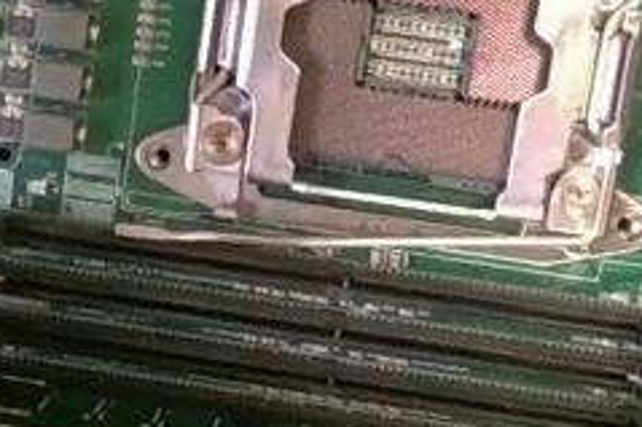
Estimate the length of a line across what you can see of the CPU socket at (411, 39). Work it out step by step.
Physical size ≈ 8.2 cm
Opposite edges: (204, 23), (635, 58)
Apparent size = √((635 - 204)² + (58 - 23)²) = 432 px
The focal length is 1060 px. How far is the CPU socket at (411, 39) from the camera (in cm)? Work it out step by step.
Depth = focal length × physical size / apparent size = 1060 × 8.2 / 432 = 20.1 cm
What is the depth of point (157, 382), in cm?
21.7
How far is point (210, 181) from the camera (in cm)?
21.1
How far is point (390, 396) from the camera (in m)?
0.212
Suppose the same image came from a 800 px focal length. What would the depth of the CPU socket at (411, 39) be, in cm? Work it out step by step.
Depth = focal length × physical size / apparent size = 800 × 8.2 / 432 = 15.2 cm
